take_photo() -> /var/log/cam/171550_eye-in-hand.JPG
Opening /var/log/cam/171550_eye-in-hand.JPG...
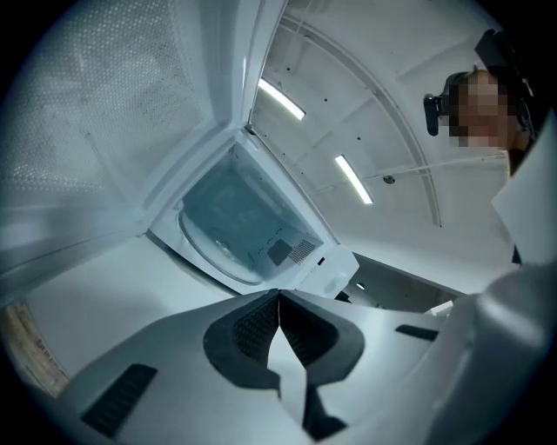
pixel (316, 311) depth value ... 0.07 meters
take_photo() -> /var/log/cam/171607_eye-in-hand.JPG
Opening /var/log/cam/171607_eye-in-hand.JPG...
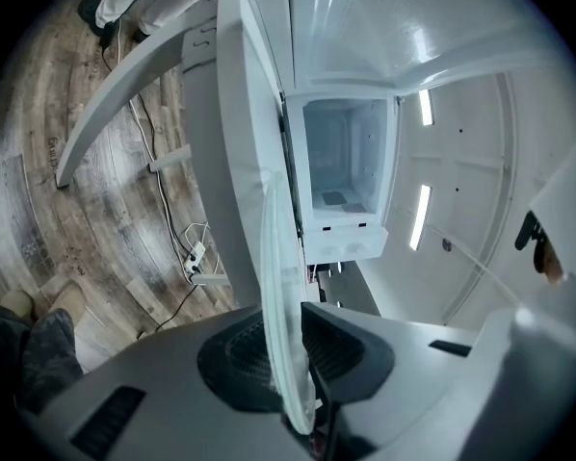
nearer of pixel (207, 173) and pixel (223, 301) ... pixel (207, 173)
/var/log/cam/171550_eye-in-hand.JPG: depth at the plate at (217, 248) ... 0.28 meters
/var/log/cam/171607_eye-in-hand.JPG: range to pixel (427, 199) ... 1.74 meters
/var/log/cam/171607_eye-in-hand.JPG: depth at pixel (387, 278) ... 2.95 meters
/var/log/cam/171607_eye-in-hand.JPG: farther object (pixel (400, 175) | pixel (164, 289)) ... pixel (400, 175)
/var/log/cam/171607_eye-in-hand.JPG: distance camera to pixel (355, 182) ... 0.49 meters
